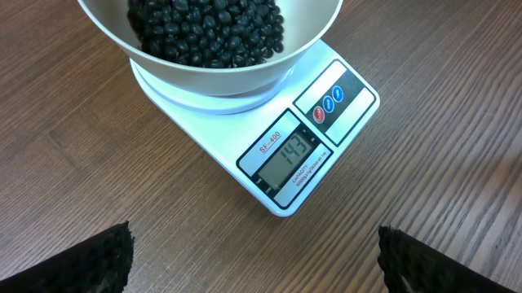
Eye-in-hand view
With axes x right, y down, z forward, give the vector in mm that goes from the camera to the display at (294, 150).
28, 3, 223
